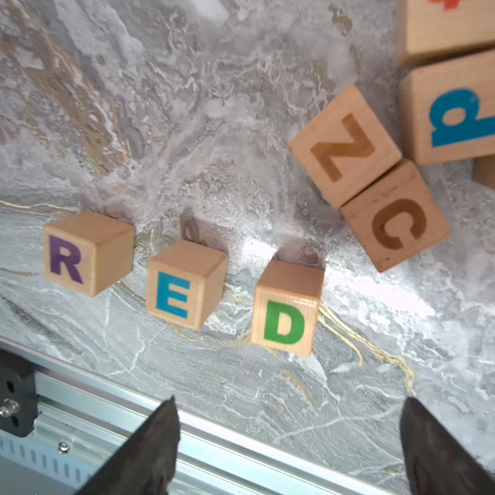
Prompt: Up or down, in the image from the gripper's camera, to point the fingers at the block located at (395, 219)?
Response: Should be up.

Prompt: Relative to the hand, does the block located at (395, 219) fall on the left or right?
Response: The block located at (395, 219)? right.

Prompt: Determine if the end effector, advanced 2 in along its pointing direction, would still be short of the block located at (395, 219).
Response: no

